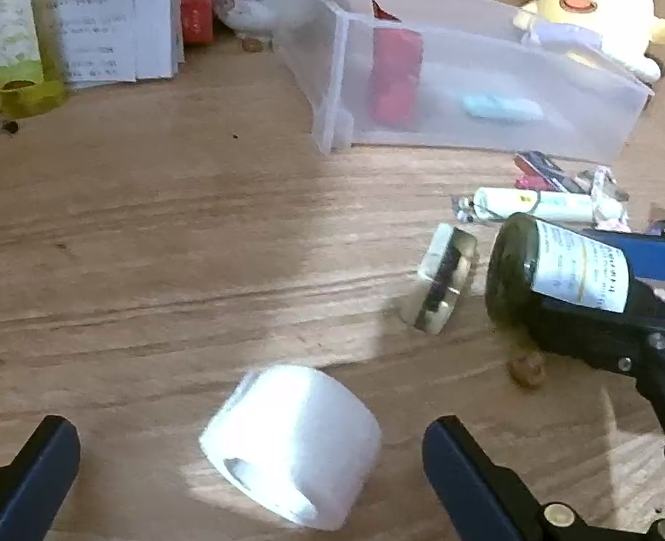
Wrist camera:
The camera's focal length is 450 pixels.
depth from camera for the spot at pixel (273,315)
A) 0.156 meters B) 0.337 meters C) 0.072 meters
A

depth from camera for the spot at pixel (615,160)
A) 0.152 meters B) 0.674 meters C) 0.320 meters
C

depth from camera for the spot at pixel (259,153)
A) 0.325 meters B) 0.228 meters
B

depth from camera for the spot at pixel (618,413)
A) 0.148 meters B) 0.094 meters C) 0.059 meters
A

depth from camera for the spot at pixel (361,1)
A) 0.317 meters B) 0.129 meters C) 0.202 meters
A

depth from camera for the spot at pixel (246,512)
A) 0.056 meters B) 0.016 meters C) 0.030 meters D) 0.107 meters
D

